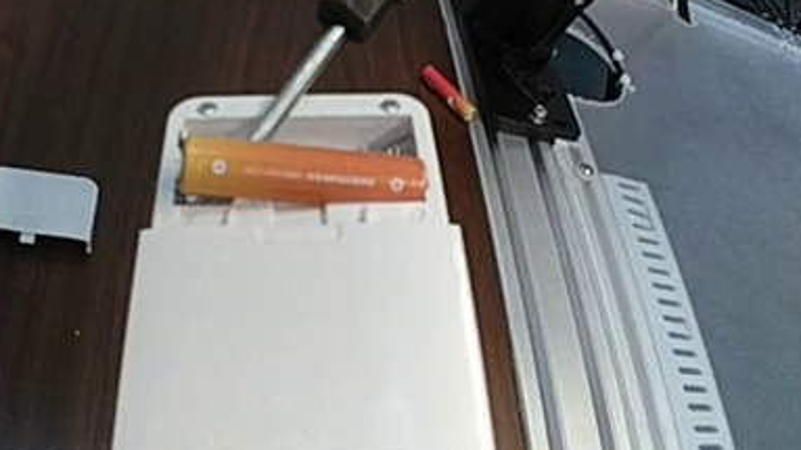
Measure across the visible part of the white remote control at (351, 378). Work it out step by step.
Physical span: about 5.3 cm
Edges: (120, 378), (484, 378)
Span in the image = 484 - 120 = 364 px
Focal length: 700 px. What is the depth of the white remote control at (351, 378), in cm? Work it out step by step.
Depth = focal length * physical span / span in the image = 700 * 5.3 / 364 = 10.2 cm
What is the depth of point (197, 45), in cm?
40.9
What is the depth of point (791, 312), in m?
0.38
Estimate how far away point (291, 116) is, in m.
0.14
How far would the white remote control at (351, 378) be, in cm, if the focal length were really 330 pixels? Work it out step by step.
Depth = focal length * physical span / span in the image = 330 * 5.3 / 364 = 4.8 cm
